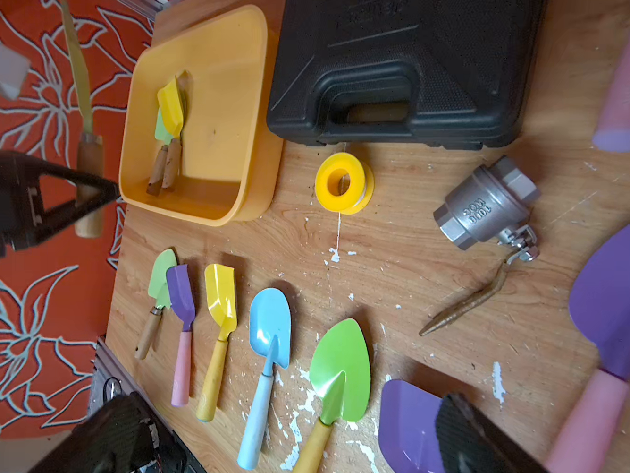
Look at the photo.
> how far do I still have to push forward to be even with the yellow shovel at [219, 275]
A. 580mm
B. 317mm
B.
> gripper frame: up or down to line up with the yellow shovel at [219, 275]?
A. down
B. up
A.
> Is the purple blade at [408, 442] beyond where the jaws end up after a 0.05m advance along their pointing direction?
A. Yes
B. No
A.
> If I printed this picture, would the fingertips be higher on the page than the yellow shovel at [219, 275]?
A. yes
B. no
B.
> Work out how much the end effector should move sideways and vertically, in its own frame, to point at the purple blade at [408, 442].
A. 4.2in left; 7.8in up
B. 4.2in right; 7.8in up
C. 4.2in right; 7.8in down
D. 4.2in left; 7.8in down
C.
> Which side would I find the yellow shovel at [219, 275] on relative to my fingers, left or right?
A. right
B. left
B.
